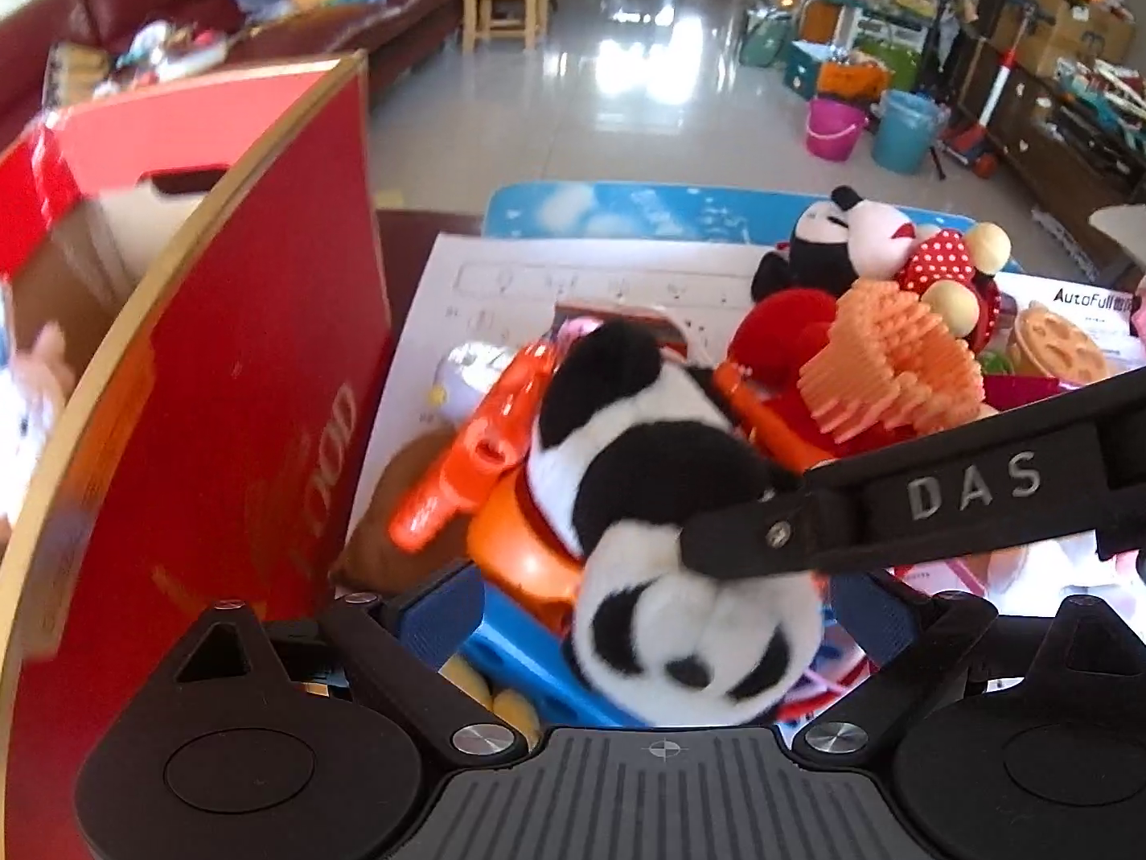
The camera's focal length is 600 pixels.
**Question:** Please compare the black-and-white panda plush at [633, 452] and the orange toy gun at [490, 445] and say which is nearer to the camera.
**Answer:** The black-and-white panda plush

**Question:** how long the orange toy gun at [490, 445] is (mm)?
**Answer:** 117 mm

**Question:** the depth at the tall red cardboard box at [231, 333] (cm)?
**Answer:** 17.2 cm

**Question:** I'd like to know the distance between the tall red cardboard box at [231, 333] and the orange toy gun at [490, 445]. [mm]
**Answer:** 117 mm

